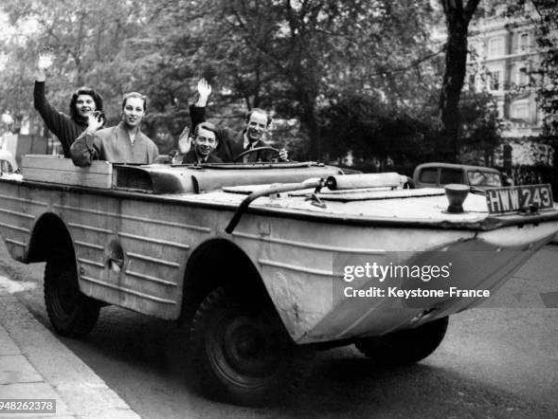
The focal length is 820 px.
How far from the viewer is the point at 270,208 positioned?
4.23 meters

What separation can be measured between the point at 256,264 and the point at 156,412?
1.06 metres

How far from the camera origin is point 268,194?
4.34 m

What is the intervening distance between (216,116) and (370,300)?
22240mm

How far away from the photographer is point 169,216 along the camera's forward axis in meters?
4.92

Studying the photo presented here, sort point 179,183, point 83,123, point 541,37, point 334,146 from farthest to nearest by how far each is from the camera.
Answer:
point 334,146 > point 541,37 > point 83,123 > point 179,183

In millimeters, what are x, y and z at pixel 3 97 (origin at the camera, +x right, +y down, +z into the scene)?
(-11930, -4858, 35427)

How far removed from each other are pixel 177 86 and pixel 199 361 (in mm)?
21175

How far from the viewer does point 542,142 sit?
21.4 m

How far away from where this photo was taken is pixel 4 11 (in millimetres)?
34770

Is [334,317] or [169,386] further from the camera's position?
[169,386]

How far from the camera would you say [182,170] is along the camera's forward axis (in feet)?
17.1

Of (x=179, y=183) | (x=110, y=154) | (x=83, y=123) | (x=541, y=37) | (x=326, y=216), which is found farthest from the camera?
(x=541, y=37)

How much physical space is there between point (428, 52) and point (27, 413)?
23.7 metres

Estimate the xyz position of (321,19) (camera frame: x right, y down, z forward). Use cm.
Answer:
(120, -533, 2295)

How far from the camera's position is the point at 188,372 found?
5.43 m

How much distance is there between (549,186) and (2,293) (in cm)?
510

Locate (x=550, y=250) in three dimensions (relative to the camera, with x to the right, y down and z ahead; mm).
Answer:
(4702, 713, 14140)

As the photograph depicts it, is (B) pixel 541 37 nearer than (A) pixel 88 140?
No

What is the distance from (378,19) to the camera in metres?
22.4

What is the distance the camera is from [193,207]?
4.71 m

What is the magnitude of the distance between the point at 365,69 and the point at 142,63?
6.80 metres

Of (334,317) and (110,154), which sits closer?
(334,317)
